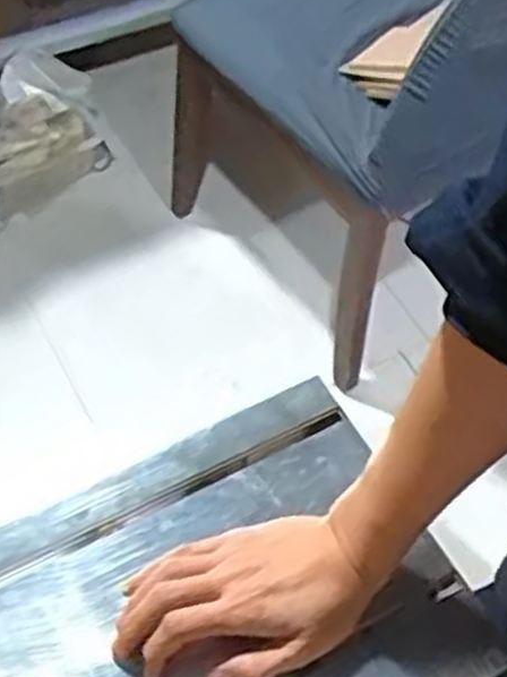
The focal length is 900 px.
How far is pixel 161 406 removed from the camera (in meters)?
1.662

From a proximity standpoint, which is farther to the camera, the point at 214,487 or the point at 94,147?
the point at 94,147

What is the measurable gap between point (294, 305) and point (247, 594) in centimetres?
123.2

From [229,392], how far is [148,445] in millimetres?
185

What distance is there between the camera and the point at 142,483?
23.34 inches

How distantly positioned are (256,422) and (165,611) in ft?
0.534

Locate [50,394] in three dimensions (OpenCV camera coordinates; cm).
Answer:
(-35.7, 9.9, 154.6)

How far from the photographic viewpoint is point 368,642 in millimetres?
545

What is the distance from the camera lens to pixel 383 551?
1.712 feet

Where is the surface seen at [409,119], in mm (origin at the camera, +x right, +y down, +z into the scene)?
(178, -252, 1063)

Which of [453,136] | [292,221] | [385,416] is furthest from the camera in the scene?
[292,221]

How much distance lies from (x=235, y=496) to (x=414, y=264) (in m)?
1.091

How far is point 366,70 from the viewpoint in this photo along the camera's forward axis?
129.1cm

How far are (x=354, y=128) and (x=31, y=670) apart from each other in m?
0.896

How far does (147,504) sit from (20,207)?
1.163 meters

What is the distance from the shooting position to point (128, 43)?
5.744 feet

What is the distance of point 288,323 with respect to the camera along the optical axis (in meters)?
1.734

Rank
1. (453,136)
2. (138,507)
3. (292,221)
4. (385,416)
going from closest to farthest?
(138,507), (453,136), (385,416), (292,221)

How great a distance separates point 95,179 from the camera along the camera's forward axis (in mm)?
1724

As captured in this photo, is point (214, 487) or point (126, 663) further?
point (214, 487)

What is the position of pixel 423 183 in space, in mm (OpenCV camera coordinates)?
(217, -197, 1182)

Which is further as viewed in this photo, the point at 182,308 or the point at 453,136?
the point at 182,308

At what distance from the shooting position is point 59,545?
0.562 metres
